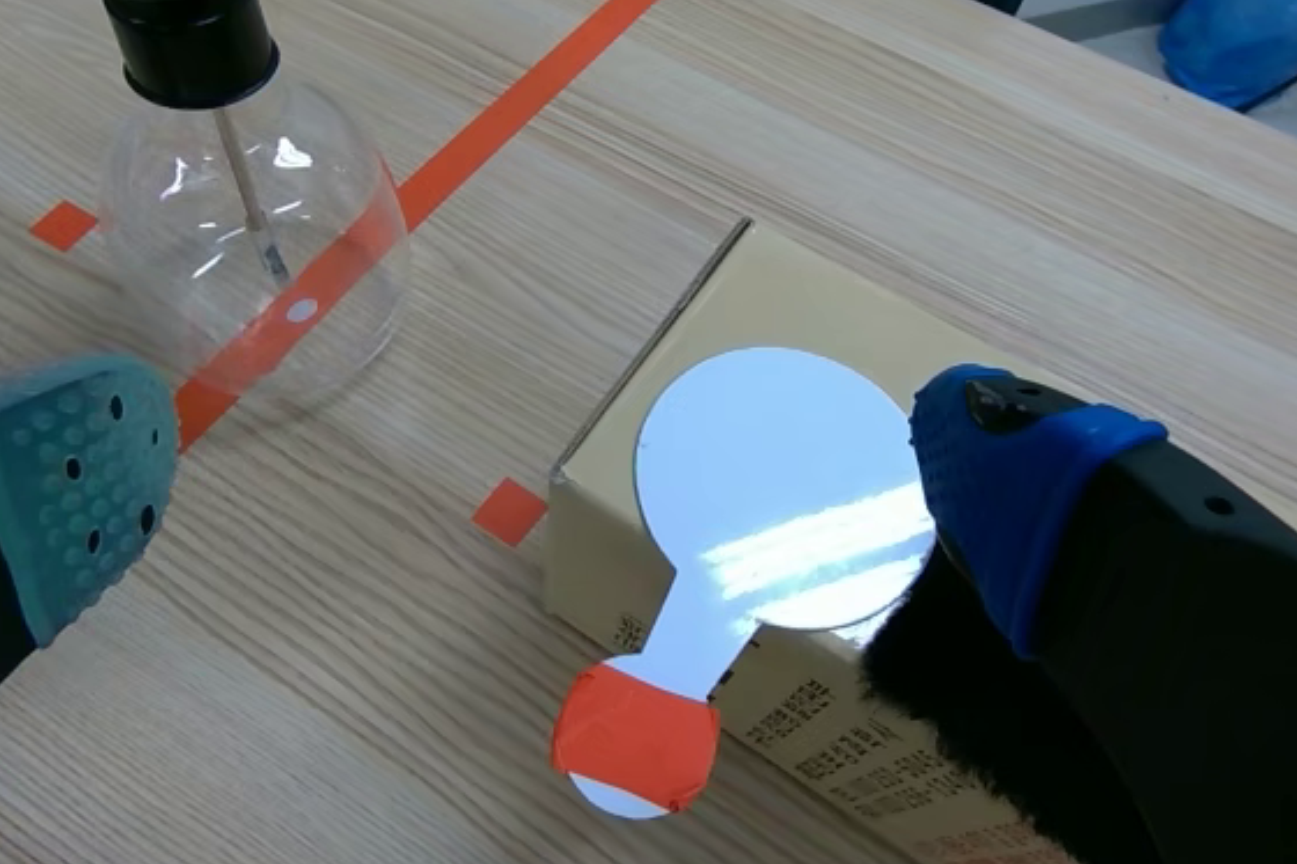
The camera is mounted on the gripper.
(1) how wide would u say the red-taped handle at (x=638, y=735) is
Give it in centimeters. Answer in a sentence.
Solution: The red-taped handle at (x=638, y=735) measures 2 cm across.
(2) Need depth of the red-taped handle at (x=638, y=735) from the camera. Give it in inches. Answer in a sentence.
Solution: The estimated depth of the red-taped handle at (x=638, y=735) from the camera is 7 in.
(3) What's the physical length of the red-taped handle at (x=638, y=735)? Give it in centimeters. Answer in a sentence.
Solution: From one end to the other, the red-taped handle at (x=638, y=735) is roughly 3 cm.
